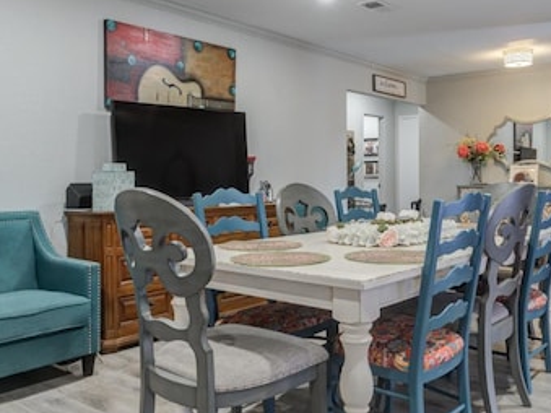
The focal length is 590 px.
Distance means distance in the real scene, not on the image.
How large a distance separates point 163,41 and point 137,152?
3.07 feet

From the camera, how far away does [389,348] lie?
2.08 meters

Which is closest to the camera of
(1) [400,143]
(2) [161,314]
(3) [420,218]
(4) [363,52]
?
(3) [420,218]

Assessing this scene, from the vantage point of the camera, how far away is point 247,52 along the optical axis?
519 centimetres

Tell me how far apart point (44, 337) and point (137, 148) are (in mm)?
1425

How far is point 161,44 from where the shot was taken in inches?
173

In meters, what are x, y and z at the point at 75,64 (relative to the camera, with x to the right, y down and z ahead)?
(-1.30, -0.94, 3.94)

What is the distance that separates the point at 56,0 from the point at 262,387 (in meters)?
3.05

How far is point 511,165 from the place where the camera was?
281 inches

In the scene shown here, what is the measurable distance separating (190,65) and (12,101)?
1.41m

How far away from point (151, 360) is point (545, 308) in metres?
2.06

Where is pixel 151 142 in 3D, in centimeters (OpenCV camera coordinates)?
(-85, -45, 414)

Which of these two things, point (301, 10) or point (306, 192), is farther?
point (301, 10)

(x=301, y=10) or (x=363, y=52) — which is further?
(x=363, y=52)

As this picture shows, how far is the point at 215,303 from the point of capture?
2673 mm

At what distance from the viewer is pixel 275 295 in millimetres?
2023

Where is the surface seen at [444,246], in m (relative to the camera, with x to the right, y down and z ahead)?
(0.59, 0.14, 2.01)

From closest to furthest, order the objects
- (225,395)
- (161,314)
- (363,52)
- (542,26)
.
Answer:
1. (225,395)
2. (161,314)
3. (542,26)
4. (363,52)

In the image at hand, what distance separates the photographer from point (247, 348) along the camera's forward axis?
200cm

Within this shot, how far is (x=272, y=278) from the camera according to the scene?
6.64ft

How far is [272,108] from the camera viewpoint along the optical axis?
17.8ft

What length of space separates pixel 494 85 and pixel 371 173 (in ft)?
8.51

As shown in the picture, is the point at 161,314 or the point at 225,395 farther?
the point at 161,314
